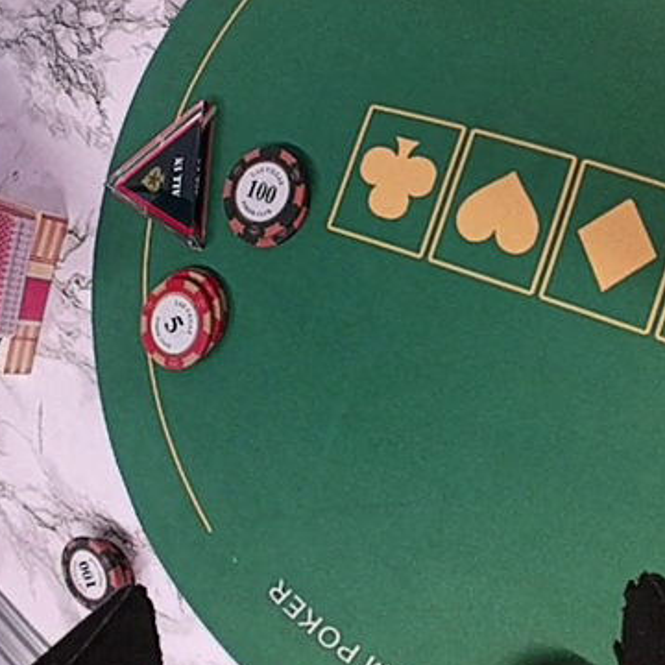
alignment offset from the gripper axis to the black triangular marker @ (161, 181)	left by 10.6 cm; up by 1.4 cm
the black triangular marker @ (161, 181) distance to camera	28.5 cm
